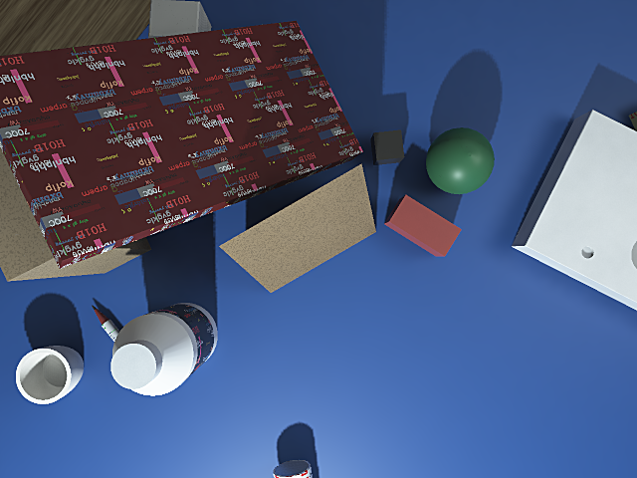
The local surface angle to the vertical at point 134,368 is 90°.
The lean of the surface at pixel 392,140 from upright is 90°.
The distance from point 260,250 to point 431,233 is 149 millimetres.
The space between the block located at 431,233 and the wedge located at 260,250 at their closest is 10 millimetres.
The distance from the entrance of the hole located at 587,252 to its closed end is 3 millimetres.
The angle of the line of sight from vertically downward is 2°.
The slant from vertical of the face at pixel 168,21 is 90°.
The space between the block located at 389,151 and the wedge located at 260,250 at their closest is 30 millimetres.
